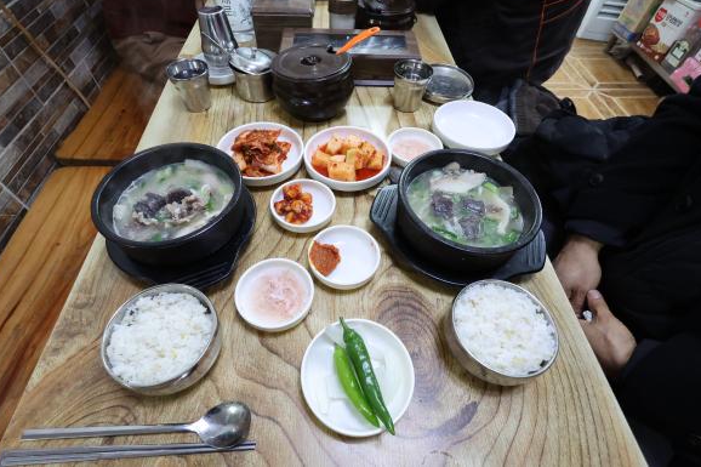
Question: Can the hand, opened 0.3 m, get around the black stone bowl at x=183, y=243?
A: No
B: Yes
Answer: B

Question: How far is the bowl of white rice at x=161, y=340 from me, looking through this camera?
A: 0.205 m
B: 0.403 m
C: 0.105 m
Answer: B

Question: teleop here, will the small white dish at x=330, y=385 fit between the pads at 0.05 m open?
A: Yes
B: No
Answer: B

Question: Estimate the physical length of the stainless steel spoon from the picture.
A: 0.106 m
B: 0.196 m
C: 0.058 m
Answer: B

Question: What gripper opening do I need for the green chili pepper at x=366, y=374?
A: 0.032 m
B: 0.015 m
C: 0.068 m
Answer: B

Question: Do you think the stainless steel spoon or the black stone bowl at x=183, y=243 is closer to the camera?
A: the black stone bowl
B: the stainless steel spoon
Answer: B

